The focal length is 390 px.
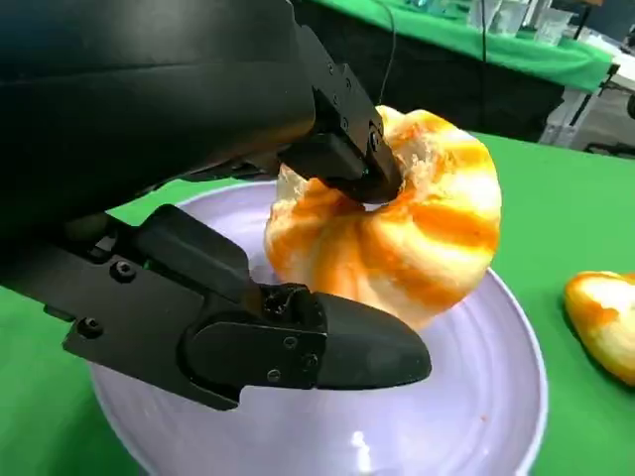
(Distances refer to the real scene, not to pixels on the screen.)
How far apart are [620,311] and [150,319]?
230 mm

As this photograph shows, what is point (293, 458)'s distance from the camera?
0.464 feet

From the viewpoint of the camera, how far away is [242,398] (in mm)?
157

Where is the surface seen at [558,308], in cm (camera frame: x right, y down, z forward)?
(14.6, 4.3, 24.1)

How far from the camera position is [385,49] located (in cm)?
72.5

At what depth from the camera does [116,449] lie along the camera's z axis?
136 millimetres

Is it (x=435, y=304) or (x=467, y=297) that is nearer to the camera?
(x=435, y=304)

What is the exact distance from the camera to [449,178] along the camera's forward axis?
13.5 cm

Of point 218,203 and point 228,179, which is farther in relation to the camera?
point 228,179

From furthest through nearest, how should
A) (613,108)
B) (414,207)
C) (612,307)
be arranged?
(613,108)
(612,307)
(414,207)

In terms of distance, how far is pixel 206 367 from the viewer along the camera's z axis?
8.4cm

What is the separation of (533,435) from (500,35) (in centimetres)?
79.5

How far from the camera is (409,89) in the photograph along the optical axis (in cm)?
77.1

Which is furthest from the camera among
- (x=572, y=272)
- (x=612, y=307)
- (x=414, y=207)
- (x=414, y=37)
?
(x=414, y=37)

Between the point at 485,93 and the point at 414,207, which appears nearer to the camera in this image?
the point at 414,207

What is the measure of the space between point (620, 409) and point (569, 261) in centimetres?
12.6

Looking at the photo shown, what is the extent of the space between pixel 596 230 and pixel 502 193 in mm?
83

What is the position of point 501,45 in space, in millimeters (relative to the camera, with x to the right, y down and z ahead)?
(335, -367, 726)

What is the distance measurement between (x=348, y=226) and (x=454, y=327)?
10.3 cm

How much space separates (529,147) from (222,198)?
0.421 m

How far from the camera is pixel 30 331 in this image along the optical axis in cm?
16.6

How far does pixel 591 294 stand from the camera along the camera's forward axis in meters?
0.220

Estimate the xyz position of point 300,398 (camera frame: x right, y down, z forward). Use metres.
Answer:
(-0.009, 0.066, 0.162)
